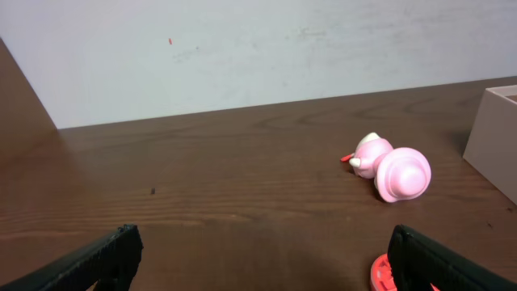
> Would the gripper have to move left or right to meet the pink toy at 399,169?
right
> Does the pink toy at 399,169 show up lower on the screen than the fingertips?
Nope
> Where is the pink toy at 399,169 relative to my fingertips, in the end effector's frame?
157 mm right, 80 mm down, 182 mm forward
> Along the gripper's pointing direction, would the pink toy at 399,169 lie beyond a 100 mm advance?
Yep
